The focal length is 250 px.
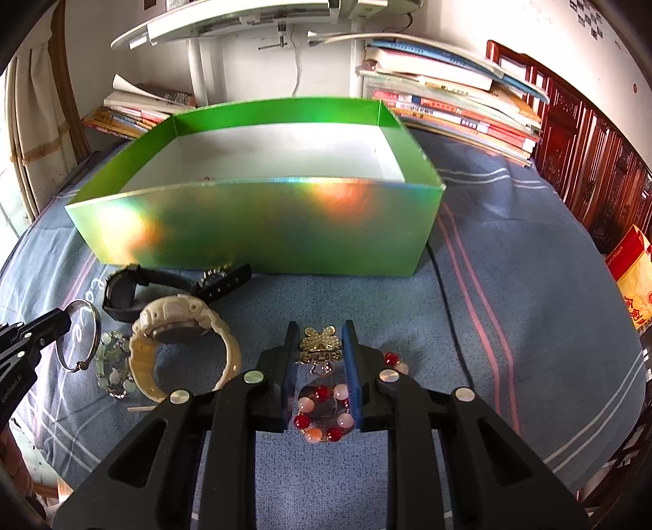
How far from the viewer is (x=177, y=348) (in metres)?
0.132

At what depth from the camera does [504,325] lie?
138mm

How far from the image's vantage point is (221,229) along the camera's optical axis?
0.450ft

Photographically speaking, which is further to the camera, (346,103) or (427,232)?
(346,103)

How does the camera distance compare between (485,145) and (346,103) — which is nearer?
(346,103)

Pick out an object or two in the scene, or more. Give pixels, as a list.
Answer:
- bangle [95,323]
- black cable [445,298]

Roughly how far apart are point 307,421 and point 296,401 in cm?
1.4

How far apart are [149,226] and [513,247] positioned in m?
0.299

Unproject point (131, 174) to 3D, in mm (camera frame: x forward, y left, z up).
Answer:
(199, 205, 98)

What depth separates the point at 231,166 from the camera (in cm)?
27.1

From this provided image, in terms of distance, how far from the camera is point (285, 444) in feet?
0.331

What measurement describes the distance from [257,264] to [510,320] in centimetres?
18.3

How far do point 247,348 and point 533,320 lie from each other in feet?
0.671

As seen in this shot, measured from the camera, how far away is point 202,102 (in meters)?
0.431

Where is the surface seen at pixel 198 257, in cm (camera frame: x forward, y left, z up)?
(15.7, 8.5, 0.6)

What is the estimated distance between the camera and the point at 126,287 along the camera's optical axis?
0.453 feet

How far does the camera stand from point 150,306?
0.105 m

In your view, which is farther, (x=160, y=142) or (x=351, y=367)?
(x=160, y=142)
